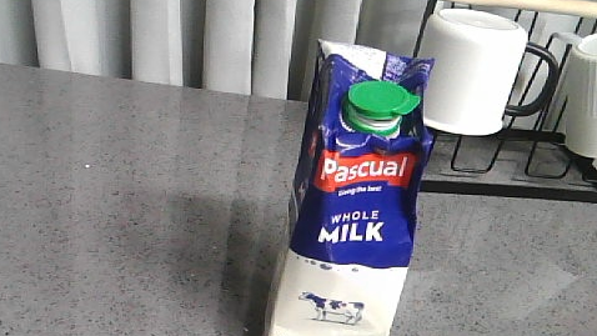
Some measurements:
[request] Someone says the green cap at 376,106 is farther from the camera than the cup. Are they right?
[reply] No
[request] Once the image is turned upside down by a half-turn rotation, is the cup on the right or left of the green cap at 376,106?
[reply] Left
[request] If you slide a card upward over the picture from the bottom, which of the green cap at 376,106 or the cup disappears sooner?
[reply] The green cap
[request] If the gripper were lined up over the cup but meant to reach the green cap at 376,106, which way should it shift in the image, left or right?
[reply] Left
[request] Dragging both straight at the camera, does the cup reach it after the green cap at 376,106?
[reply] Yes
